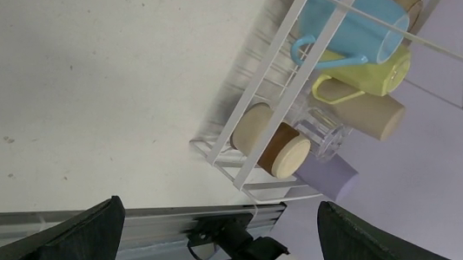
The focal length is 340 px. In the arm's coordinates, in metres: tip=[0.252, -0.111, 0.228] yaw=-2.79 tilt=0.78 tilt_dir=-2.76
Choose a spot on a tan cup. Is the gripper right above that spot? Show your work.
Tan cup: at (287, 150)
Spot straight below the gripper: (21, 28)
Gap right in the picture ≈ 0.193 m
Gap up in the picture ≈ -0.179 m
Picture right, in the arm's axes = (cos(yaw), sin(yaw)) = (cos(-2.79), sin(-2.79)) = (-0.939, -0.344)
Picture up, in the arm's axes = (-sin(yaw), cos(yaw)) = (0.344, -0.939)
Move = gap right × picture right + gap up × picture up = 0.193 × (-0.939, -0.344) + (-0.179) × (0.344, -0.939) = (-0.243, 0.102) m
New position = tip + move = (0.252, -0.111) + (-0.243, 0.102) = (0.009, -0.009) m
Length of the move = √((-0.243)² + 0.102²) = 0.264 m
Lined up (within 0.02 m)? 0.264 ≥ 0.02, so no
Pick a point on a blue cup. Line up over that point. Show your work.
Blue cup: at (360, 40)
Spot straight below the gripper: (21, 28)
Gap right in the picture ≈ 0.288 m
Gap up in the picture ≈ -0.066 m
Picture right, in the arm's axes = (cos(yaw), sin(yaw)) = (cos(-2.79), sin(-2.79)) = (-0.939, -0.344)
Picture up, in the arm's axes = (-sin(yaw), cos(yaw)) = (0.344, -0.939)
Move = gap right × picture right + gap up × picture up = 0.288 × (-0.939, -0.344) + (-0.066) × (0.344, -0.939) = (-0.293, -0.037) m
New position = tip + move = (0.252, -0.111) + (-0.293, -0.037) = (-0.041, -0.148) m
Length of the move = √((-0.293)² + (-0.037)²) = 0.295 m
Lined up before the move (within 0.02 m)? 0.295 ≥ 0.02, so no
